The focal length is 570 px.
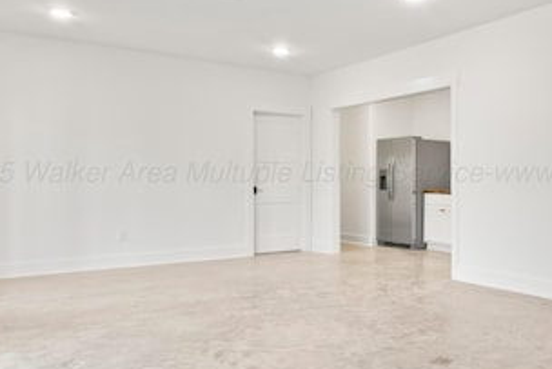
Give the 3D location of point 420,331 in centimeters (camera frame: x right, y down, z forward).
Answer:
(102, 104, 391)

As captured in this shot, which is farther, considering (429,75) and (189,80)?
(189,80)

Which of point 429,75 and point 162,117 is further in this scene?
point 162,117

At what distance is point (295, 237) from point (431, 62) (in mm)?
3546

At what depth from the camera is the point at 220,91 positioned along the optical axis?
792 cm

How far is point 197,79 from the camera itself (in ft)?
25.5

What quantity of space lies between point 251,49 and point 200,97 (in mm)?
1099

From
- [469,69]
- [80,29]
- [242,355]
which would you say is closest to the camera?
[242,355]

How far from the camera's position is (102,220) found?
7280 millimetres

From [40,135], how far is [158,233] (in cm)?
172

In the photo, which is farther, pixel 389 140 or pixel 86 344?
pixel 389 140

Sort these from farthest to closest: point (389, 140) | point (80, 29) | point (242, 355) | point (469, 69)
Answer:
point (389, 140)
point (80, 29)
point (469, 69)
point (242, 355)

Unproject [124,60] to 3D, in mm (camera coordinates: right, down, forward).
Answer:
(-1757, -1498, 7362)

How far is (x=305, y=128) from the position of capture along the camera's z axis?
8.58 meters

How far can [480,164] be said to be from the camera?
544cm

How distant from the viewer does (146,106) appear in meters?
7.49

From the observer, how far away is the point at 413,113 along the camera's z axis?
9583 mm

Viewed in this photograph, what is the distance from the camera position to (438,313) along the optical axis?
440 centimetres

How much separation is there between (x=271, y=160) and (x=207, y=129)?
106 cm

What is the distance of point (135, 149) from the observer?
7.43 m

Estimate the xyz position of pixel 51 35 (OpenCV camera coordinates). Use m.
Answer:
(-2.40, -1.65, 6.90)

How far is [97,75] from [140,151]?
1.01 m

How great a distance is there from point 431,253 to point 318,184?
1.95m
